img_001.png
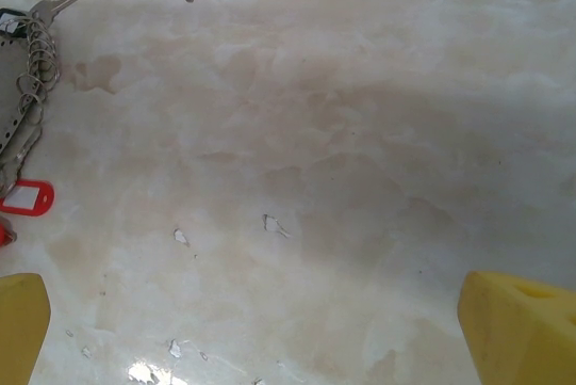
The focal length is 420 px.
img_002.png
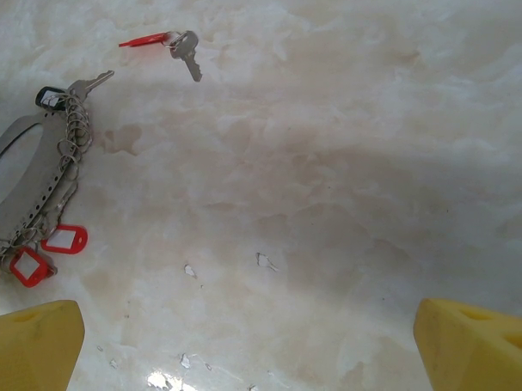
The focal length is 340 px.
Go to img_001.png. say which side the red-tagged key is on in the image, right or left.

left

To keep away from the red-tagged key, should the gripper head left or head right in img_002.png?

right

